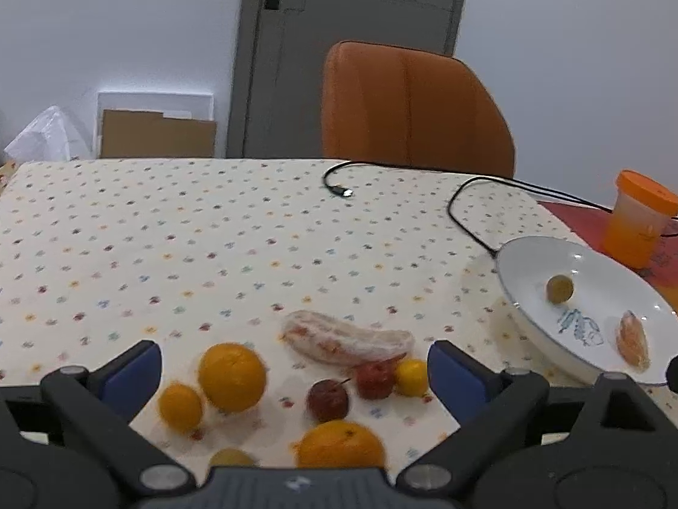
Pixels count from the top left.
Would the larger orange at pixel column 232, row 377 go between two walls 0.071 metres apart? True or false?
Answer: True
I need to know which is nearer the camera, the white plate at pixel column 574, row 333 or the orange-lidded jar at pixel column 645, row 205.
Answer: The white plate, it seems.
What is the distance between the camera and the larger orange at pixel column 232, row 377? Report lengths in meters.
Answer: It's about 0.229 metres away.
